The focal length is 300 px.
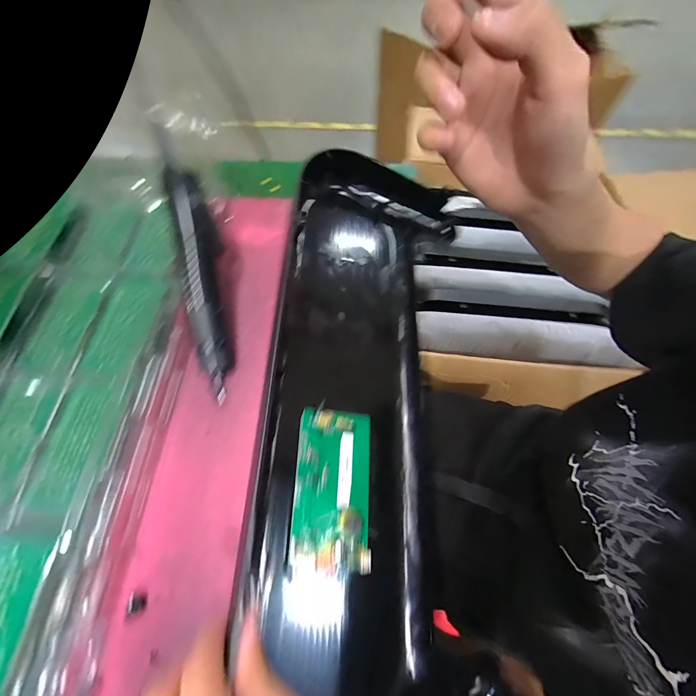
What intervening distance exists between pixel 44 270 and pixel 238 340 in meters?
0.229

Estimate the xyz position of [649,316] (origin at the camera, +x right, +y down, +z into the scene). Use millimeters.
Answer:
(249, -26, 245)

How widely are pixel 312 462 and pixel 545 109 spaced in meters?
0.256

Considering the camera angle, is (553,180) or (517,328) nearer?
(553,180)

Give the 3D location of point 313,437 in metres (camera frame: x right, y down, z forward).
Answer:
(-0.027, 0.069, 0.232)

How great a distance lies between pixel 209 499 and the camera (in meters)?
0.273

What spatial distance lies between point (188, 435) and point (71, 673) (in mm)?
167

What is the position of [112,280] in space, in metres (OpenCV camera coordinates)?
(-0.262, -0.075, 0.330)

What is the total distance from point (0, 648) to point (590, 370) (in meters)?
0.759

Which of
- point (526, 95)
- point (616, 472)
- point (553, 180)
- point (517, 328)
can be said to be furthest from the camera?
point (517, 328)

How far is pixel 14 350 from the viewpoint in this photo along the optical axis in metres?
0.291

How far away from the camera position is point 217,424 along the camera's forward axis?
11.64 inches

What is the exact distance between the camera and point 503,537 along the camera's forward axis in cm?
36.1

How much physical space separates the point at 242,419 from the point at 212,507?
8.1 cm

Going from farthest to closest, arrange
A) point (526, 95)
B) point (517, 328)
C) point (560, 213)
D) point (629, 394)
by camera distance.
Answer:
point (517, 328), point (629, 394), point (560, 213), point (526, 95)

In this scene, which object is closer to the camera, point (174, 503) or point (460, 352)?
point (174, 503)

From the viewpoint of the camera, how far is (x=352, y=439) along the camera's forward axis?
245 mm

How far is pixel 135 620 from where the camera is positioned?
8.99 inches

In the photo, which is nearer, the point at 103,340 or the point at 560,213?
the point at 560,213

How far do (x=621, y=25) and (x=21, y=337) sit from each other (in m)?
1.441

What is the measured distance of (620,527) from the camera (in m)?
0.238

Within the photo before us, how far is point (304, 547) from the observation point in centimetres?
20.3

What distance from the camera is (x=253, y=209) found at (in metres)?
0.388
